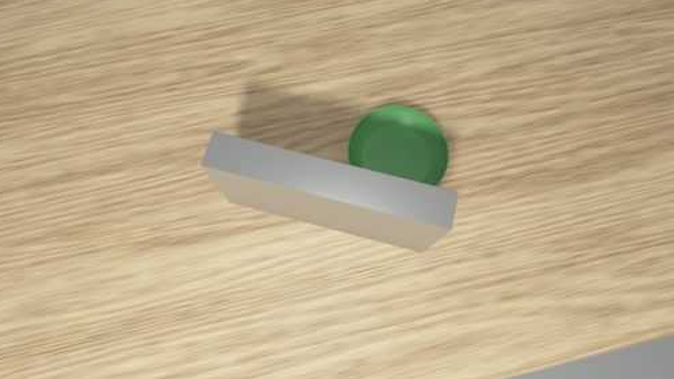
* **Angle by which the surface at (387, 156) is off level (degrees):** 0
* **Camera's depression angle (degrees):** 74
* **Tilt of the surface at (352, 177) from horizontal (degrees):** 0
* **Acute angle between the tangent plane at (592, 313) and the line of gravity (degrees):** 90
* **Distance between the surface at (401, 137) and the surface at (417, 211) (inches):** 5
